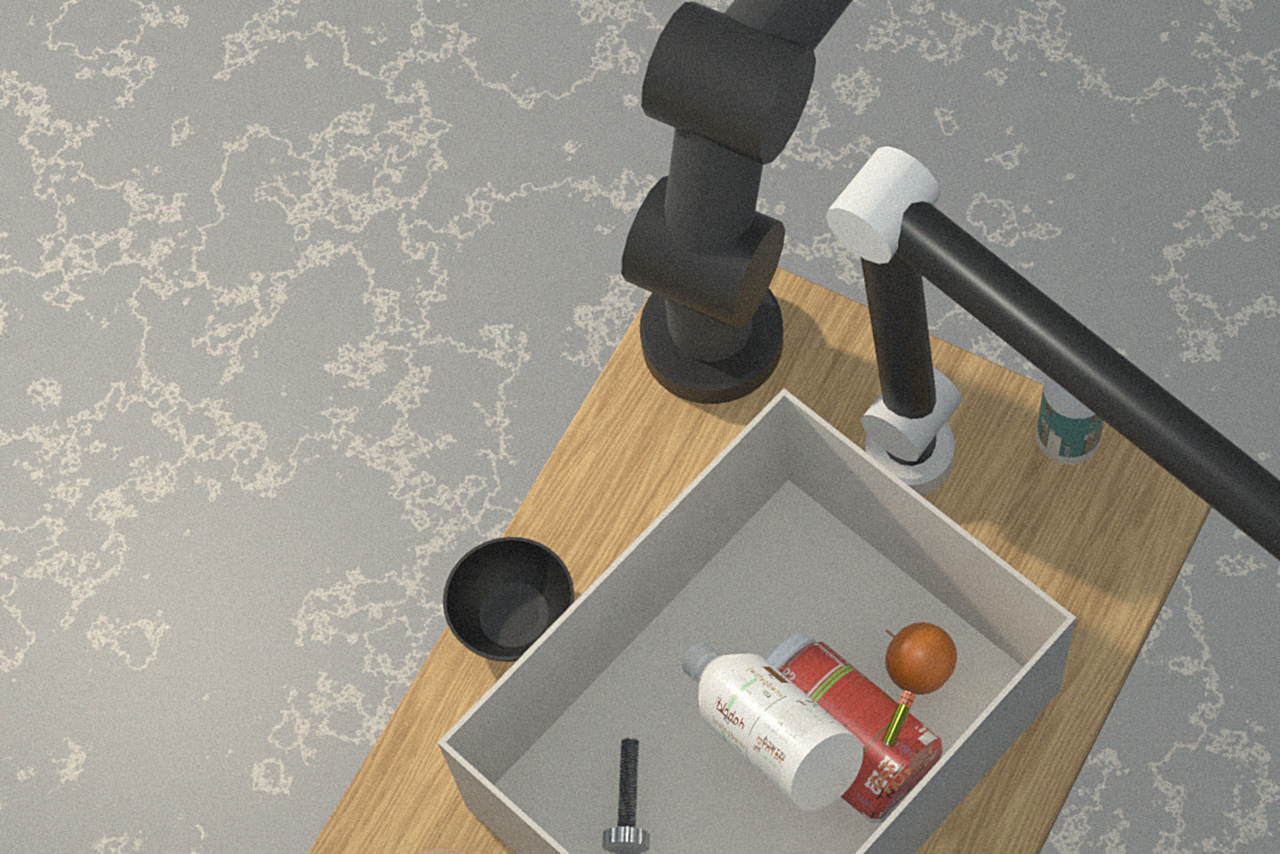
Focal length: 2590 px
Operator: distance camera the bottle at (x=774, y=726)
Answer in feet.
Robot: 6.5
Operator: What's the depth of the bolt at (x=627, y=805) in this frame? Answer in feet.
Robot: 6.9
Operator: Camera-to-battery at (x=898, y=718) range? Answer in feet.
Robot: 6.7
